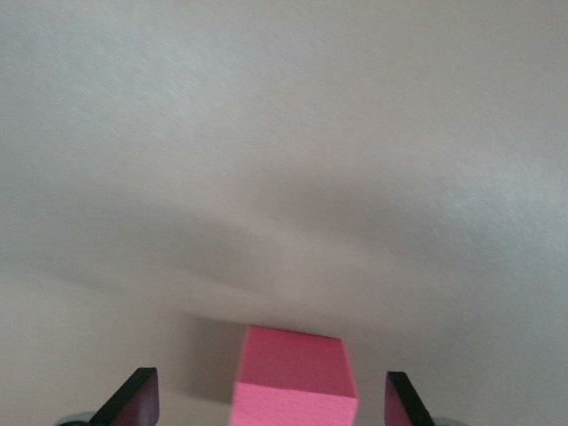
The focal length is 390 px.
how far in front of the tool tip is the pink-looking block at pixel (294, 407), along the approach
0.023 m

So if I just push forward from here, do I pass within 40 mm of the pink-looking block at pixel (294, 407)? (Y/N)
Y

